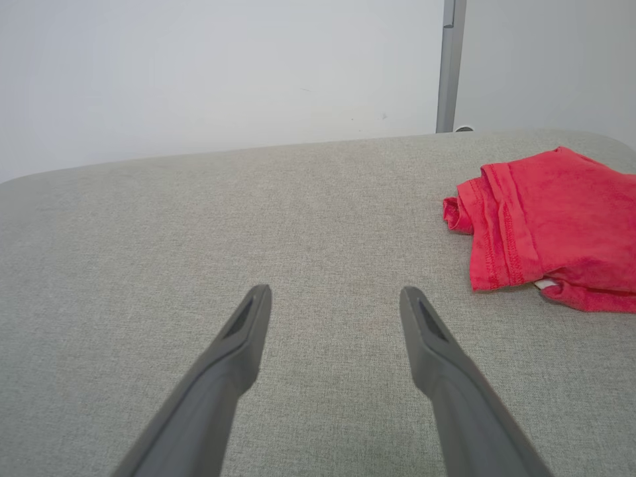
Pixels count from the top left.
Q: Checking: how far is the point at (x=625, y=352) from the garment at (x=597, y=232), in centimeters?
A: 8.3
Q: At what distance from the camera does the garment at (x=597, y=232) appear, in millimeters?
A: 227
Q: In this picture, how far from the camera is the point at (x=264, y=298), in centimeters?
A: 9.8
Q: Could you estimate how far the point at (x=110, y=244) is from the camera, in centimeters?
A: 36.4
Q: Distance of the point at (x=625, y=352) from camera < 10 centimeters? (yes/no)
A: no
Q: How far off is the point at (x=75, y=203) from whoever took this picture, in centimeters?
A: 46.2
